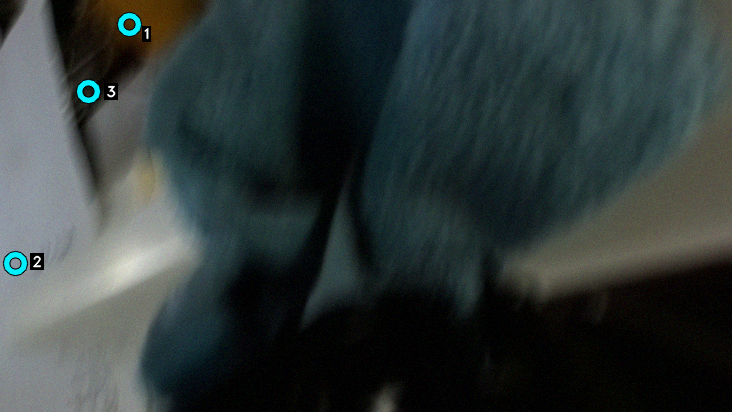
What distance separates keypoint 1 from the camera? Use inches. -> 30.1 in
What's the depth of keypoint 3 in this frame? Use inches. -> 29.4 in
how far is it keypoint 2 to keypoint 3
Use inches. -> 11.9 in
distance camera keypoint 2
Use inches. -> 29.9 in
